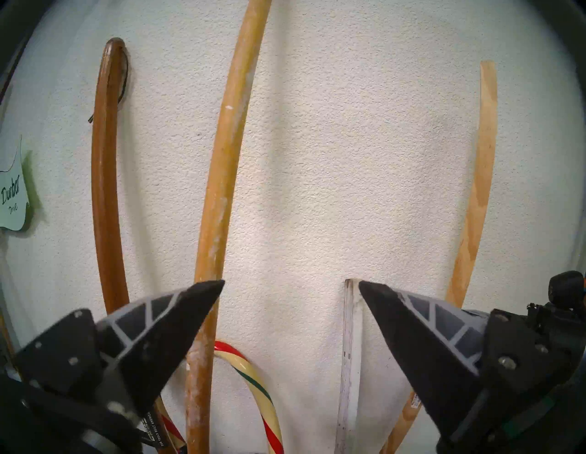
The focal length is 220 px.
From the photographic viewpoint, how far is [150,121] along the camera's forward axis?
269 millimetres

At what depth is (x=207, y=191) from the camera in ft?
0.61

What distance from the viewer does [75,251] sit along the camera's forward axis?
0.30 meters

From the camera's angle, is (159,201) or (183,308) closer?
(183,308)

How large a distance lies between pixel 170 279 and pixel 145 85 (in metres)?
0.27

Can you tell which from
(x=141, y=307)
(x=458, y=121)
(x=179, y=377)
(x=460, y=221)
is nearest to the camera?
(x=141, y=307)

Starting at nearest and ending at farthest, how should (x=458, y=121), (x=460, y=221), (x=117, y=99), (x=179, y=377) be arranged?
(x=117, y=99)
(x=458, y=121)
(x=460, y=221)
(x=179, y=377)

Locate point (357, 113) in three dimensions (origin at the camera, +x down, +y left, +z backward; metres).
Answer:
(-0.141, -0.083, -0.267)

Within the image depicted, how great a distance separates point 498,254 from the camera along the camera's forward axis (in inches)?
11.86

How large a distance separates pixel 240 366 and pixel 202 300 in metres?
0.26

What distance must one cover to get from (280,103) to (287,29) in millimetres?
99

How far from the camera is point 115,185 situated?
9.80 inches

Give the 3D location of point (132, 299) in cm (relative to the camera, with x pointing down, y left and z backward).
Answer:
(11.7, 25.1, -31.9)

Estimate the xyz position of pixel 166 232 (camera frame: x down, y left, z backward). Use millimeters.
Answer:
(9, 173, -298)

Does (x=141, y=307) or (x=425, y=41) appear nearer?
(x=141, y=307)

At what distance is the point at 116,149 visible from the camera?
252 millimetres

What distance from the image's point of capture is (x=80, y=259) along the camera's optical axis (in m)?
0.31

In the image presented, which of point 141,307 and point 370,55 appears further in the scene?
point 370,55

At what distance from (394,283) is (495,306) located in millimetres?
211

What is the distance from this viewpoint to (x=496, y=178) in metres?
0.28

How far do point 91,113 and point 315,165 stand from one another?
1.101 feet

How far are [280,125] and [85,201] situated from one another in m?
0.31

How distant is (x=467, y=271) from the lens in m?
0.21
